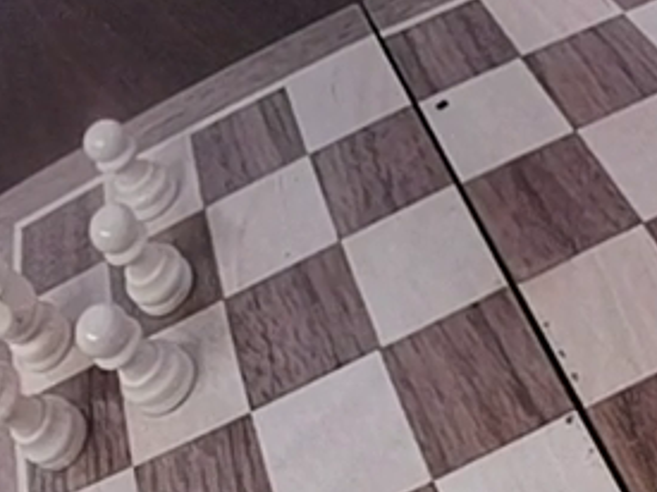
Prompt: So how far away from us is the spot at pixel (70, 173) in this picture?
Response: about 23.9 cm

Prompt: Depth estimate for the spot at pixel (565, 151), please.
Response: about 17.0 cm

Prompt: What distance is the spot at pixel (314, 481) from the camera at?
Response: about 14.8 cm

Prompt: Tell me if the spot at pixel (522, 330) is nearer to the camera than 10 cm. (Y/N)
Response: N

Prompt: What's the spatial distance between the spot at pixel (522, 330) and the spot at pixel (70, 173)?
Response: about 15.1 cm

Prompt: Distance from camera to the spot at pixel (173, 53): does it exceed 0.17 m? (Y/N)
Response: Y

